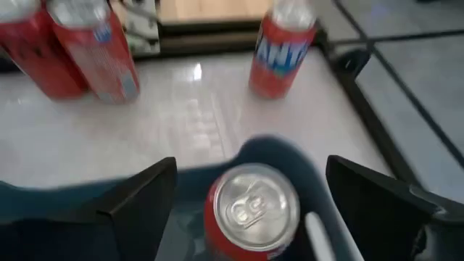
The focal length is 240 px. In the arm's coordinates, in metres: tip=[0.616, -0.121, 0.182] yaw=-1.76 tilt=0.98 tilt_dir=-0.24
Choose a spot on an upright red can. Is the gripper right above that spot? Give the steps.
Upright red can: at (252, 210)
Spot straight below the gripper: (241, 207)
Gap right in the picture ≈ 0.008 m
Gap up in the picture ≈ -0.003 m
Picture right, in the arm's axes = (cos(yaw), sin(yaw)) = (cos(-1.76), sin(-1.76)) = (-0.188, -0.982)
Picture up, in the arm's axes = (-sin(yaw), cos(yaw)) = (0.982, -0.188)
Move = gap right × picture right + gap up × picture up = 0.008 × (-0.188, -0.982) + (-0.003) × (0.982, -0.188) = (-0.004, -0.007) m
New position = tip + move = (0.616, -0.121) + (-0.004, -0.007) = (0.612, -0.128) m
Length of the move = √((-0.004)² + (-0.007)²) = 0.008 m
Lined up (within 0.02 m)? 0.008 < 0.02, so yes
